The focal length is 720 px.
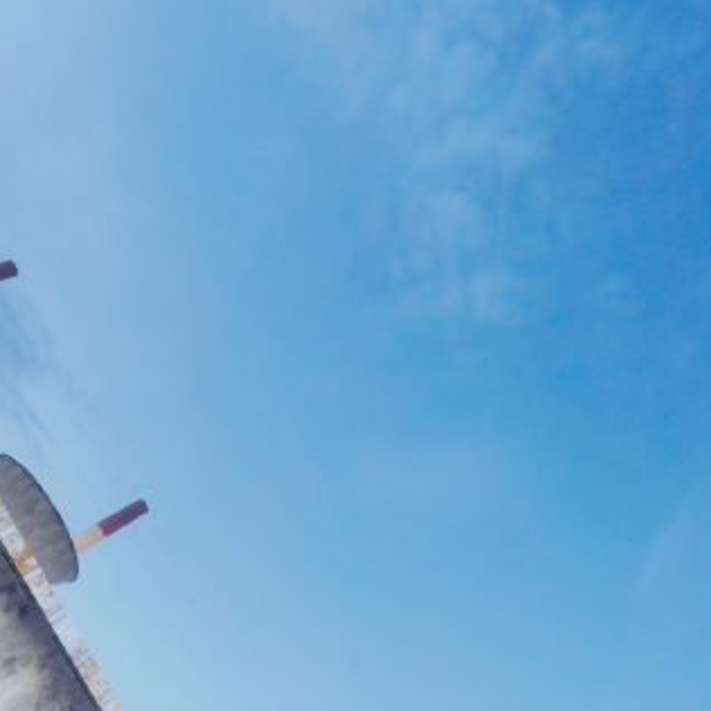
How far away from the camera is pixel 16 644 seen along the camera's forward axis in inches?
255

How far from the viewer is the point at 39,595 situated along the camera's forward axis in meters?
6.40

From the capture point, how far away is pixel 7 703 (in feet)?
20.5

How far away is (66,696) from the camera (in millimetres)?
6617

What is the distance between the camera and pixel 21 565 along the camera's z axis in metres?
6.38
